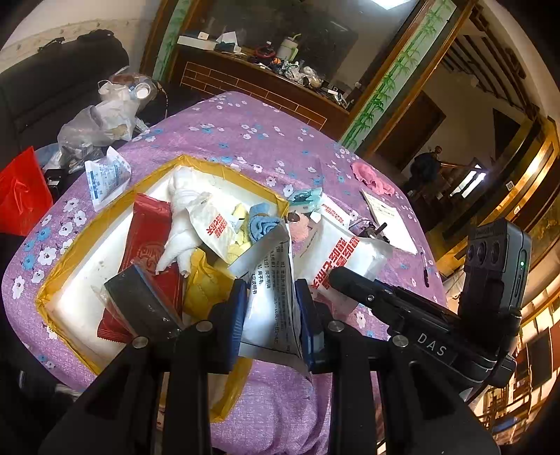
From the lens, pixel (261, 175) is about 15 inches away.
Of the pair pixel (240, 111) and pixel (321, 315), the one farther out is pixel (240, 111).
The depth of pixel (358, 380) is 2 inches.
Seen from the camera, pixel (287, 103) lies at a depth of 44 inches.
